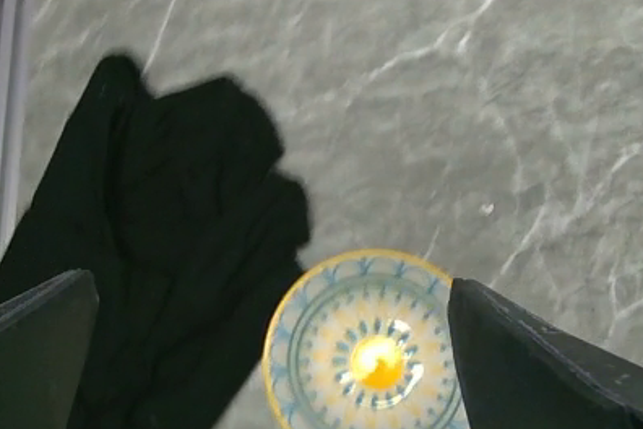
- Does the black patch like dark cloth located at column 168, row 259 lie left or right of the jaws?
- Left.
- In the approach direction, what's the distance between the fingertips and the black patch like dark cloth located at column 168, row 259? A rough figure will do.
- About 15 cm.
